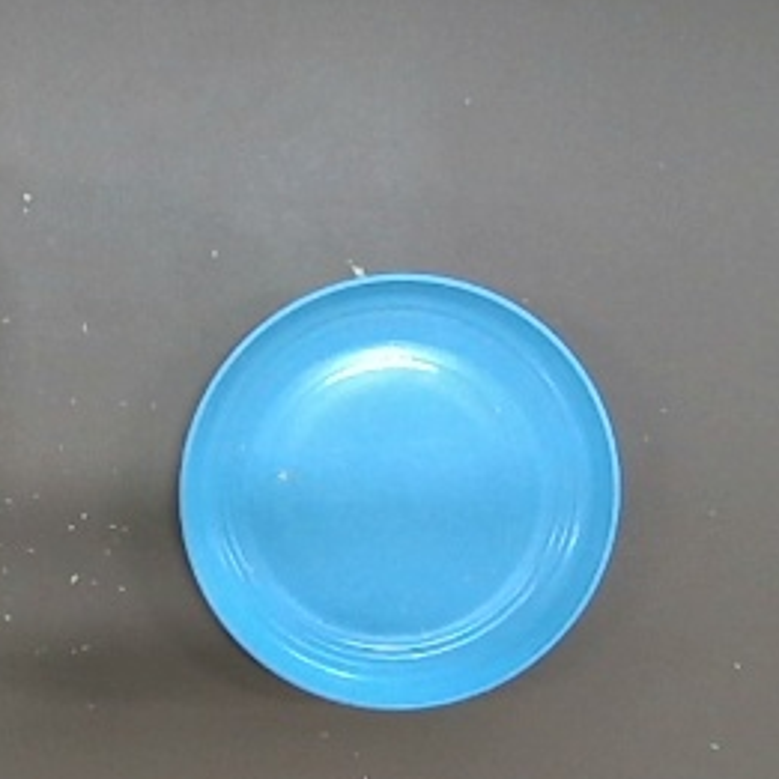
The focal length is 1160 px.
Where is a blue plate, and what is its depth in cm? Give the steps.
Location: (398, 499)
Edges: (180, 492), (619, 492)
Span in pixels = 619 - 180 = 439 px
True span: about 19.9 cm
Distance = focal length * true span / span in pixels = 1160 * 19.9 / 439 = 52.6 cm
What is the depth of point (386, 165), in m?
0.53
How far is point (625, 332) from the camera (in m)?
0.54
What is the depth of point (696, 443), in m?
0.55
